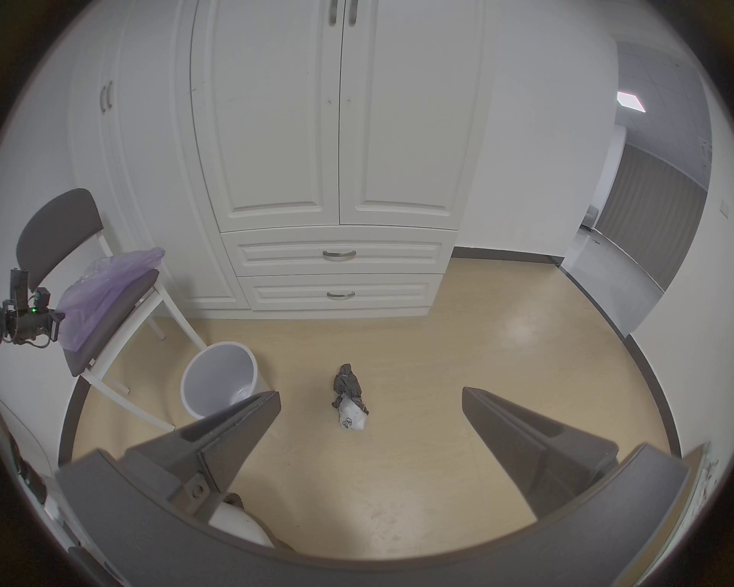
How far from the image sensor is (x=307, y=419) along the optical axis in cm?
56.4

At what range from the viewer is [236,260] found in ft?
2.028

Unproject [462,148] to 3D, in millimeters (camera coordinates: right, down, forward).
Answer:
(265, -405, 440)

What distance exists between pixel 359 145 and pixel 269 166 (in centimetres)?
24.4

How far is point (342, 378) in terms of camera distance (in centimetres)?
57.5

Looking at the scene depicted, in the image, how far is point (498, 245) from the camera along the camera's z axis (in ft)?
4.266

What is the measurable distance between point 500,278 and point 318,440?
1419mm

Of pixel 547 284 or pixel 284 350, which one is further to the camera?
pixel 547 284

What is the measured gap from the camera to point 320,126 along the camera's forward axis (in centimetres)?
38.9

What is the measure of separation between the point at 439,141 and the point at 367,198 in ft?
0.840

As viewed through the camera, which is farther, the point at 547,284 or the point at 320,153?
the point at 547,284

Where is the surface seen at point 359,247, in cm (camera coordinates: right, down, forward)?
(-2.5, -15.2, 63.8)

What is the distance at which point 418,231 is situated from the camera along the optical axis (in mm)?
612

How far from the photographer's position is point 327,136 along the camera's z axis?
408 mm

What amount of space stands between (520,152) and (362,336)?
1394mm

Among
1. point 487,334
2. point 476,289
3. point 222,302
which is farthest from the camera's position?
point 476,289

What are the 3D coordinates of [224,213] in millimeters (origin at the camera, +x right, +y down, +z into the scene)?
(-439, -249, 502)

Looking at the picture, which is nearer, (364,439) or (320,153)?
(320,153)

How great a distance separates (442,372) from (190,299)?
1133 mm

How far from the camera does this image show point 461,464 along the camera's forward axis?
461 mm

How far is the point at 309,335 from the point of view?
813 millimetres

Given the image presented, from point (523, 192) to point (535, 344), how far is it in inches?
38.46

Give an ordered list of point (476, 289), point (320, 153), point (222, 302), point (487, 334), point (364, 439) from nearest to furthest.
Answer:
point (320, 153), point (364, 439), point (222, 302), point (487, 334), point (476, 289)
